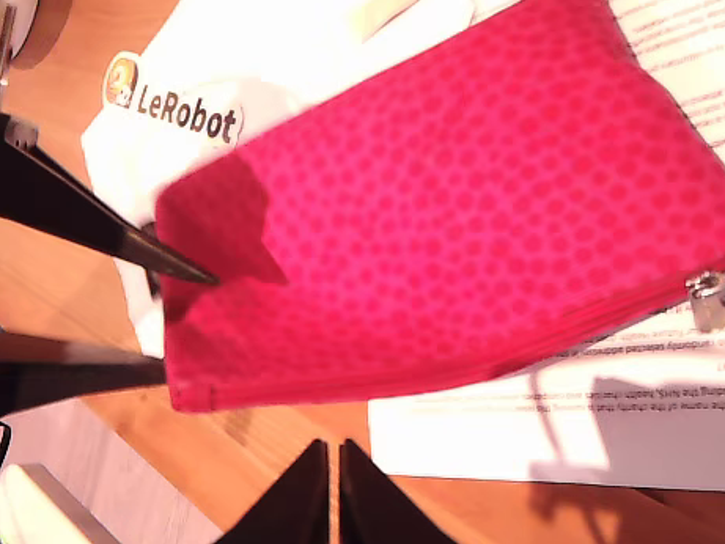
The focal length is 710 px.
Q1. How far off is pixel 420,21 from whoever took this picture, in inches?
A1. That's 13.7 in.

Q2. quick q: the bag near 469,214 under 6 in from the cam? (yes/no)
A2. no

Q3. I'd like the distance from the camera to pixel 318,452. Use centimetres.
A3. Around 12.0 cm.

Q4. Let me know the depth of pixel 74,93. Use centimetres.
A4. It's about 57.9 cm away.

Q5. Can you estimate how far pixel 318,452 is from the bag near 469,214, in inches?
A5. approx 6.1 in

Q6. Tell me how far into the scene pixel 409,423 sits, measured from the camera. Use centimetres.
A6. Roughly 32.0 cm.

